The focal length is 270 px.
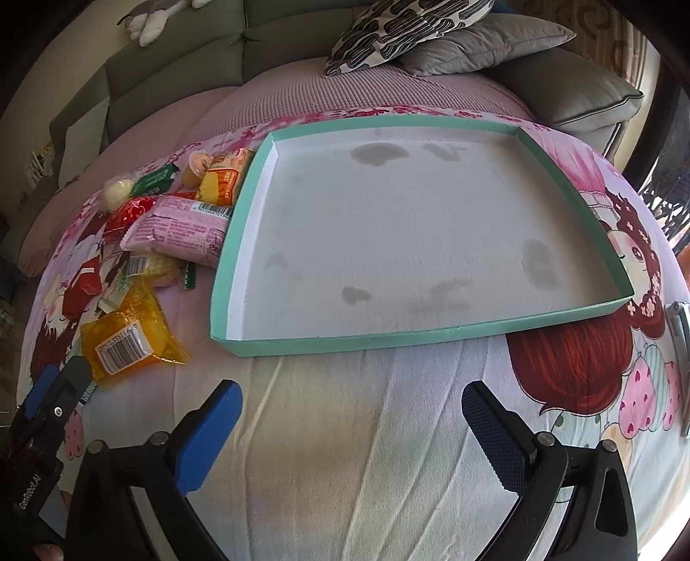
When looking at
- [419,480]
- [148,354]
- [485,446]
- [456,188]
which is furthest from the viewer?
[456,188]

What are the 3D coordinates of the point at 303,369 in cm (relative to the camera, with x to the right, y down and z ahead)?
(-2.7, 3.7, 14.7)

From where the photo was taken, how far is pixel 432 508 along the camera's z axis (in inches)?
4.11

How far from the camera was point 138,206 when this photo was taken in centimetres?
21.2

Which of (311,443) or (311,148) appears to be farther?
(311,148)

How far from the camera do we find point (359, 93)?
318mm

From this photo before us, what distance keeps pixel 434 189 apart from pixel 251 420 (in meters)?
0.218

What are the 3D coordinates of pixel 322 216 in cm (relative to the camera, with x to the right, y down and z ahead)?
(-2.1, -6.8, 19.6)

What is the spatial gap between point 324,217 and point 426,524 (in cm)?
21.5

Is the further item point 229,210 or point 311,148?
point 311,148

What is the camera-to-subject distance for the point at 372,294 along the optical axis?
0.534 ft

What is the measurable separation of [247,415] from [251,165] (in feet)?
0.648

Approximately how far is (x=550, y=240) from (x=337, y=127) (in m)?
0.232

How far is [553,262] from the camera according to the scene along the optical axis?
16.0 centimetres

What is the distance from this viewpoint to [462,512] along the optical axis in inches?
3.95

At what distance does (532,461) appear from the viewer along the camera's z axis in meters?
0.054

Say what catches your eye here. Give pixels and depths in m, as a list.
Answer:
- shallow teal tray (242, 242): 0.174 m

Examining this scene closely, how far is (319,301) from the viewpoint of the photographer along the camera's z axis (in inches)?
6.45
